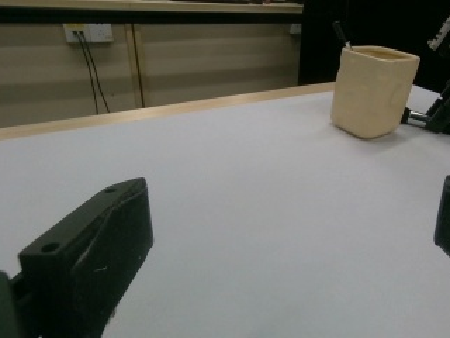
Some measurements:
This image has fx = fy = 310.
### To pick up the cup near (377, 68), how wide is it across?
0.099 metres

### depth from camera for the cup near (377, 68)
0.367 metres

